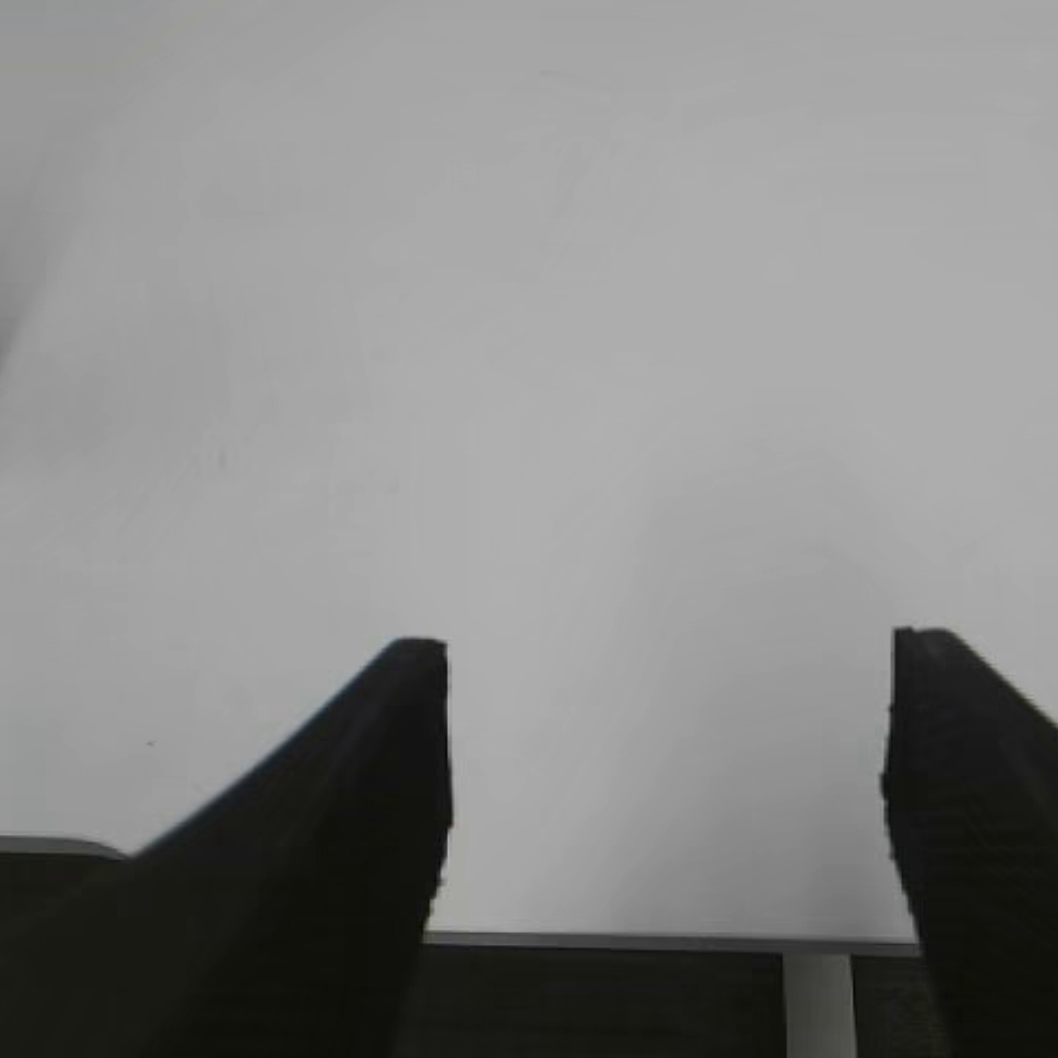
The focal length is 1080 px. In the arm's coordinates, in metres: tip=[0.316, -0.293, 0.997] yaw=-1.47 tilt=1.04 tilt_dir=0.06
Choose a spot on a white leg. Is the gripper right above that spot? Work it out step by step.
White leg: at (816, 1006)
Where the gripper would land: (603, 1047)
Offset right in the image ≈ 0.073 m
Offset up in the image ≈ 0.021 m
Image right, in the arm's axes = (cos(yaw), sin(yaw)) = (cos(-1.47), sin(-1.47)) = (0.101, -0.995)
Image up, in the arm's axes = (-sin(yaw), cos(yaw)) = (0.995, 0.101)
Move = offset right × image right + offset up × image up = 0.073 × (0.101, -0.995) + 0.021 × (0.995, 0.101) = (0.028, -0.071) m
New position = tip + move = (0.316, -0.293) + (0.028, -0.071) = (0.344, -0.364) m
Length of the move = √(0.028² + (-0.071)²) = 0.076 m
Lined up (within 0.02 m)? 0.076 ≥ 0.02, so no
